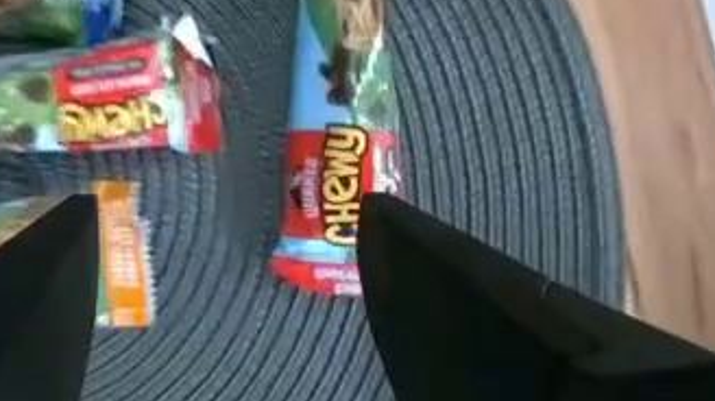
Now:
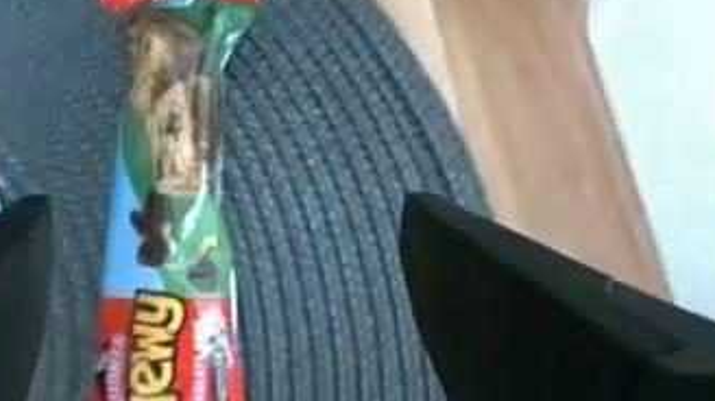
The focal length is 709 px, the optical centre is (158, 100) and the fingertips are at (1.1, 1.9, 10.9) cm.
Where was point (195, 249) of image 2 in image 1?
[373, 92]
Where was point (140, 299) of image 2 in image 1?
[331, 130]
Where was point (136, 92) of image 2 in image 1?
out of view
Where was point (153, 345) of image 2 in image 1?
[342, 165]
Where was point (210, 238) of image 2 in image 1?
[383, 85]
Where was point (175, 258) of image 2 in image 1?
[359, 99]
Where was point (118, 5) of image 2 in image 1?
out of view
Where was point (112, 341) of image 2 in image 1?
[305, 163]
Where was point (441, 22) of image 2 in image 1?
out of view
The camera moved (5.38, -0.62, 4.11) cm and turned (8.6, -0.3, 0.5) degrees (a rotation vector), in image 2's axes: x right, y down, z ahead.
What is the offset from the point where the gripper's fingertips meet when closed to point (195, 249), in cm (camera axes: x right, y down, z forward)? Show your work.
Match in image 1: (373, 92)
Lens distortion: small
With the camera's turn undone = (373, 92) rotated by (-8.6, 0.3, -0.5) degrees = (380, 197)
Shift in x = 380 − 195 = 185 px
Pixels from centre = 380 − 158 = 222 px
Depth = (focal length × move right − pixels from centre × move ahead) / shift = (709 × 5.38 − 222 × 4.11) / 185 = (3814.42 − 912.42) / 185 = 2902 / 185 = 15.7 cm
Right of the camera = (x − centre x) × depth / focal length = (195 − 158) × 15.7 / 709 = 0.8 cm
Down from the camera = (y − centre y) × depth / focal length = (249 − 100) × 15.7 / 709 = 3.3 cm
From the fingertips = (right, down, depth) − fingertips = (0.8, 3.3, 15.7) − (1.1, 1.9, 10.9) = (-0.3, 1.4, 4.8) cm
Between the fingers? no
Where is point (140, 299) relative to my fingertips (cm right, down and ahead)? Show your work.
Match in image 1: (331, 130)
Lens distortion: small
With the camera's turn undone = (331, 130) rotated by (-8.6, 0.3, -0.5) degrees = (339, 237)
Shift in x = 339 − 140 = 199 px
Pixels from centre = 339 − 158 = 181 px
Depth = (focal length × move right − pixels from centre × move ahead) / shift = (709 × 5.38 − 181 × 4.11) / 199 = (3814.42 − 743.91) / 199 = 3070.51 / 199 = 15.4 cm
Right of the camera = (x − centre x) × depth / focal length = (140 − 158) × 15.4 / 709 = -0.4 cm
Down from the camera = (y − centre y) × depth / focal length = (299 − 100) × 15.4 / 709 = 4.3 cm
From the fingertips = (right, down, depth) − fingertips = (-0.4, 4.3, 15.4) − (1.1, 1.9, 10.9) = (-1.5, 2.4, 4.5) cm
Between the fingers? no
